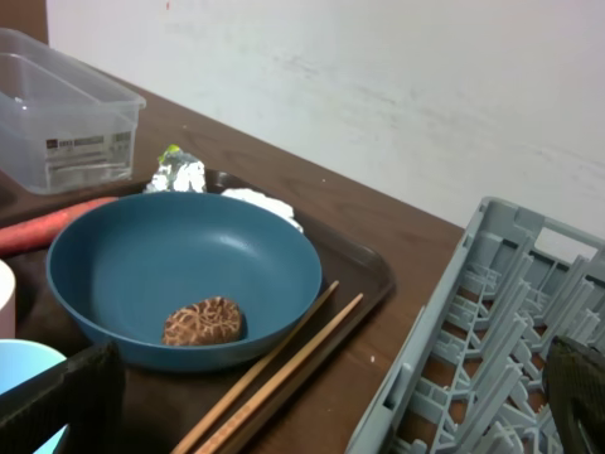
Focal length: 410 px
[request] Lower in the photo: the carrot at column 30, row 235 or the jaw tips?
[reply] the jaw tips
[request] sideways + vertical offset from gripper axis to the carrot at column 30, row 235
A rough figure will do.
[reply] 26 cm to the left / 8 cm down
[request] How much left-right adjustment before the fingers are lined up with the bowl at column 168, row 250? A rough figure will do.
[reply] 16 cm to the left
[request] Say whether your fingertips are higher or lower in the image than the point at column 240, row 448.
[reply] higher
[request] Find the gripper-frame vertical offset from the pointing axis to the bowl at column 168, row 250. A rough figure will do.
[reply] 11 cm down
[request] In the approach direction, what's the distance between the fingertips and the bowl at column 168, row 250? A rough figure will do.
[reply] 27 cm
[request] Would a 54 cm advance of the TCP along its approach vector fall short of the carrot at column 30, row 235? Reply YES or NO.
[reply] NO
